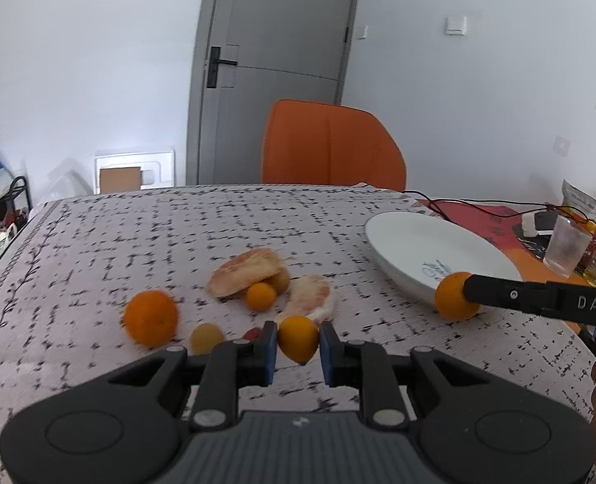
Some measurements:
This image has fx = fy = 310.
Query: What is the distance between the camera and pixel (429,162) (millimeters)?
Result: 1147
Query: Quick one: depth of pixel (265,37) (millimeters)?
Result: 1389
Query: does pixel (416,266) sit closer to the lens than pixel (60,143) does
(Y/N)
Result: Y
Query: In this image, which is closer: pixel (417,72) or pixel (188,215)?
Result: pixel (188,215)
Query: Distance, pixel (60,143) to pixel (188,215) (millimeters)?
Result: 1510
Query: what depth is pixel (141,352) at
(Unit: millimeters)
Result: 190
